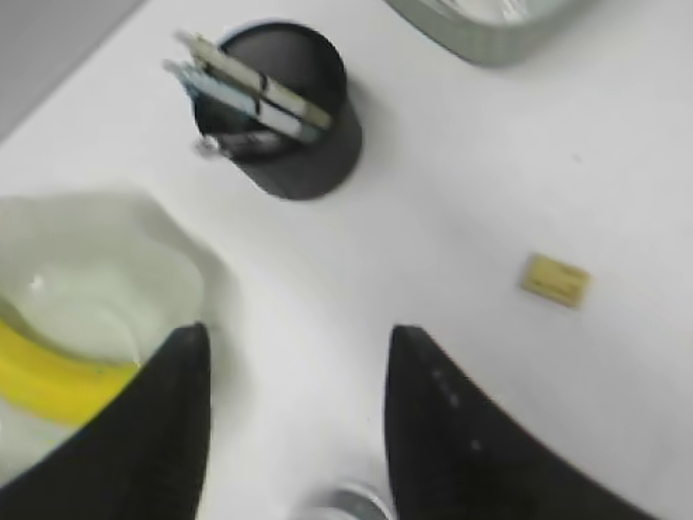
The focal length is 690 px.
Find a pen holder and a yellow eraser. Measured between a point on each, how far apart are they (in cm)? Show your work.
Pen holder: at (289, 53), depth ≈ 37.1 cm
Yellow eraser: at (561, 282), depth ≈ 39.4 cm
Difference in the image plane ≈ 20.0 cm
Depth difference = 39.4 - 37.1 = 2.3 cm
Straight-line distance = √(difference in the image plane² + depth difference²) = √(20.0² + 2.3²) = 20.1 cm
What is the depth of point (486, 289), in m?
0.41
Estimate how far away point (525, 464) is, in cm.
7.6
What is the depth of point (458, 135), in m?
0.43
